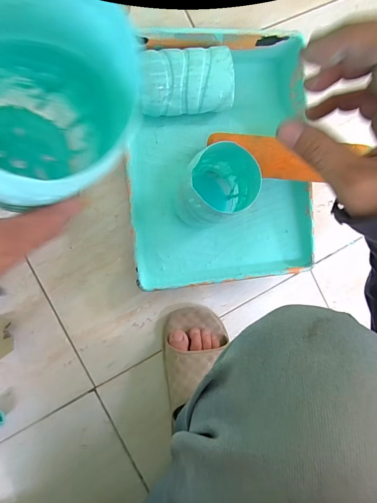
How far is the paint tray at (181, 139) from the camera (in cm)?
49.1
